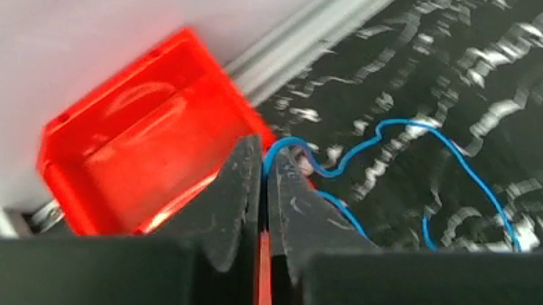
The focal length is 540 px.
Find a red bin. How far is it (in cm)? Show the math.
Location: (143, 136)
Opposite edges: (59, 204), (232, 81)
Apparent span = √((232 − 59)² + (204 − 81)²) = 212 px
Real span ≈ 17.7 cm
Depth = focal length × real span / apparent span = 540 × 17.7 / 212 = 45.1 cm
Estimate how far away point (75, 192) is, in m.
0.449
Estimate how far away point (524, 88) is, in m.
0.484
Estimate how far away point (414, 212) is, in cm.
45.8
